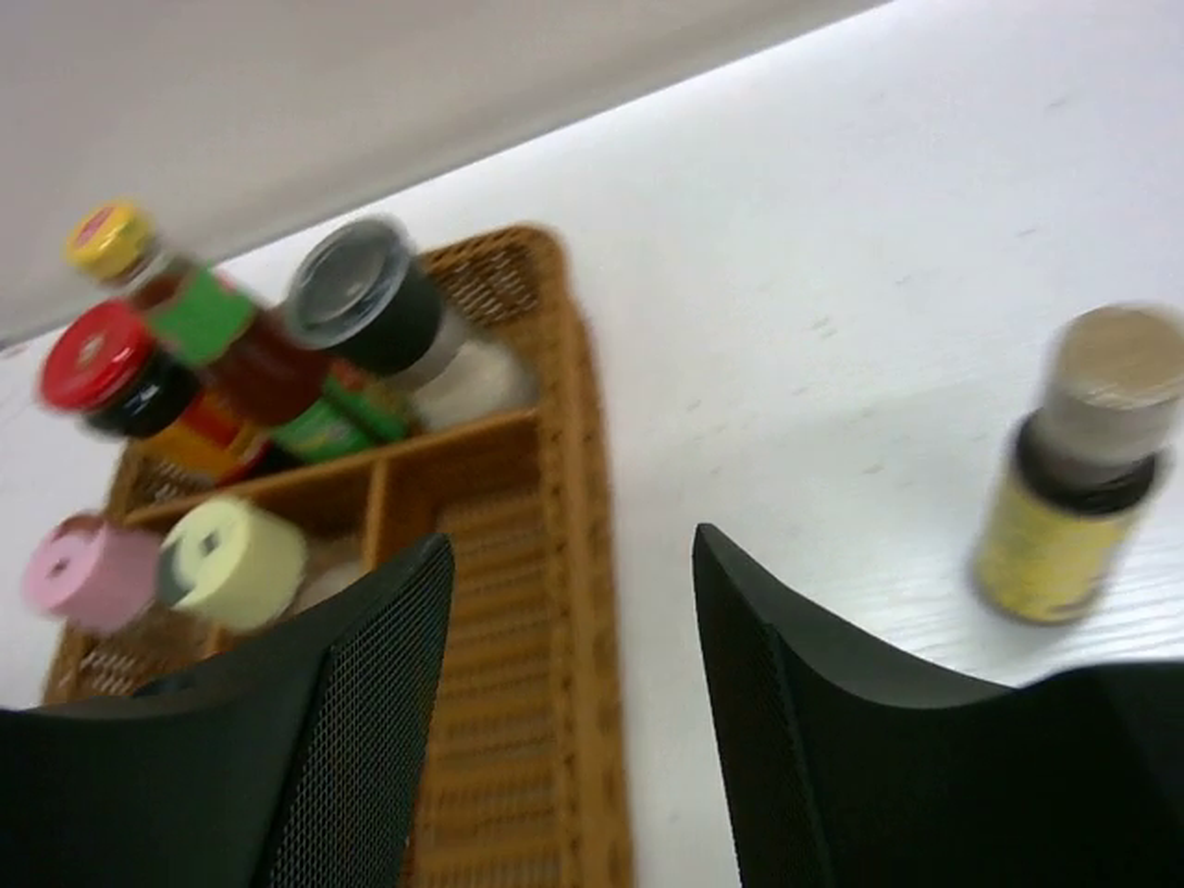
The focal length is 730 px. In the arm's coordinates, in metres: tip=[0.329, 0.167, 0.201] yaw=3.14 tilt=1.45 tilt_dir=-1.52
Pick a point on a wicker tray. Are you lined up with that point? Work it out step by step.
Wicker tray: at (524, 777)
Going straight down, the gripper lands at: (761, 724)
Gap right in the image ≈ -0.101 m
Gap up in the image ≈ -0.015 m
Image right, in the arm's axes = (cos(yaw), sin(yaw)) = (cos(3.14), sin(3.14)) = (-1.000, 0.002)
Image up, in the arm's axes = (-sin(yaw), cos(yaw)) = (-0.002, -1.000)
Move = gap right · image right + gap up · image up = -0.101 · (-1.000, 0.002) + (-0.015) · (-0.002, -1.000) = (0.101, 0.015) m
New position = tip + move = (0.329, 0.167) + (0.101, 0.015) = (0.430, 0.182) m
Distance to move = √(0.101² + 0.015²) = 0.102 m
Lined up (within 0.02 m)? 0.102 ≥ 0.02, so no
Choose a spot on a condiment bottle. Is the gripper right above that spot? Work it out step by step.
Condiment bottle: at (363, 304)
Going straight down, the gripper lands at: (761, 724)
Gap right in the image ≈ -0.109 m
Gap up in the image ≈ 0.141 m
Image right, in the arm's axes = (cos(yaw), sin(yaw)) = (cos(3.14), sin(3.14)) = (-1.000, 0.002)
Image up, in the arm's axes = (-sin(yaw), cos(yaw)) = (-0.002, -1.000)
Move = gap right · image right + gap up · image up = -0.109 · (-1.000, 0.002) + 0.141 · (-0.002, -1.000) = (0.109, -0.141) m
New position = tip + move = (0.329, 0.167) + (0.109, -0.141) = (0.438, 0.026) m
Distance to move = √(0.109² + (-0.141)²) = 0.178 m
Lined up (within 0.02 m)? 0.178 ≥ 0.02, so no
